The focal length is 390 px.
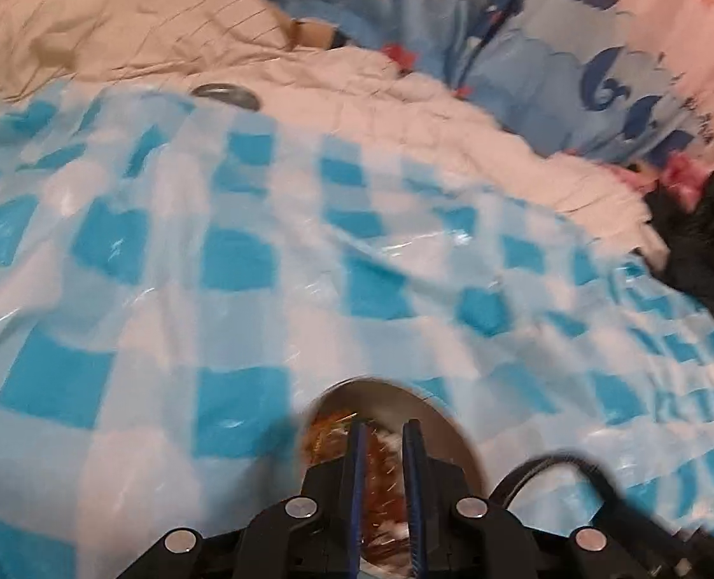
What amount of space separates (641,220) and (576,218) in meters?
0.327

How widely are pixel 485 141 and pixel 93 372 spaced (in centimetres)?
70.1

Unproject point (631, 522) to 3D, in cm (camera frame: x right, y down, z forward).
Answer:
(11.5, 9.4, 11.2)

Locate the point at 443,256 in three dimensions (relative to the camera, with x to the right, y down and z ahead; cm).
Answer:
(7.8, -3.1, 34.7)

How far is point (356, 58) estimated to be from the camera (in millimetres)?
709

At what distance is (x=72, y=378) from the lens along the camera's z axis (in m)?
0.156

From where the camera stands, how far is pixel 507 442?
0.222m

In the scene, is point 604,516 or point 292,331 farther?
point 292,331

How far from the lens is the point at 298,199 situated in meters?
0.367

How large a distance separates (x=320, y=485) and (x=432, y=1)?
37.36 inches

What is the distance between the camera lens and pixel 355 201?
405mm

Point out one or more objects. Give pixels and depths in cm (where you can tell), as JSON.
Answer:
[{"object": "blue-checked plastic sheet", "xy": [140, 326], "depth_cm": 20.2}, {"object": "silver lid", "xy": [226, 93], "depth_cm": 47.8}, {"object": "brown bead bracelet", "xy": [382, 481]}, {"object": "round metal tin", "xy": [448, 421], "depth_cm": 18.8}]

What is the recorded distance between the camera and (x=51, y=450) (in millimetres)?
119

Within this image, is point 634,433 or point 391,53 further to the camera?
point 391,53

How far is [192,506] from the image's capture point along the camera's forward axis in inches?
5.34

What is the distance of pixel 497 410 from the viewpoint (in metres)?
0.247

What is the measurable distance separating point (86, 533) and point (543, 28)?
3.503 ft

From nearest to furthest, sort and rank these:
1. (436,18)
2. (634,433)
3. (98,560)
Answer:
1. (98,560)
2. (634,433)
3. (436,18)
